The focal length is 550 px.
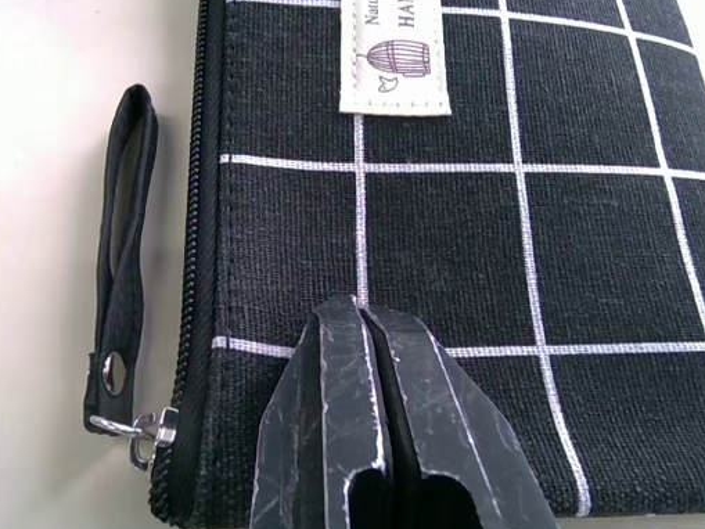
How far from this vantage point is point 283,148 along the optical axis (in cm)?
11.3

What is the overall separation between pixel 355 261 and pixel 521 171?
0.04m

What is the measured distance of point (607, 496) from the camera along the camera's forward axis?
0.322 ft

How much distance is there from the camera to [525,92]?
129 mm

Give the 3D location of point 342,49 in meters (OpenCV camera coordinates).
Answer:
(-0.002, -0.049, 0.122)

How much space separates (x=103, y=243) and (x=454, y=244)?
0.07m

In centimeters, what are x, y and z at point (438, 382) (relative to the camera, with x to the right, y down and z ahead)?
(1.1, 1.5, 7.0)

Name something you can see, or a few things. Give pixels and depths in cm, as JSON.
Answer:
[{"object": "zipper strap", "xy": [122, 273], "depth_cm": 10.6}]

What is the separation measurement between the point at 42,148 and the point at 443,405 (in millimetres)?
108

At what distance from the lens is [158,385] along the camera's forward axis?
10.6cm

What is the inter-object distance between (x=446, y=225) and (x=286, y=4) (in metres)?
0.06

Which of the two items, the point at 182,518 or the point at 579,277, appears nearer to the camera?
the point at 182,518

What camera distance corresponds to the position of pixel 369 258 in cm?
10.9

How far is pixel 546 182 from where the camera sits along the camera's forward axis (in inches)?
4.82

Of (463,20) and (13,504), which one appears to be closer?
(13,504)

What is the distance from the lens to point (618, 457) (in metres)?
0.10

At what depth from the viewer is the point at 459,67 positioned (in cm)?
12.7
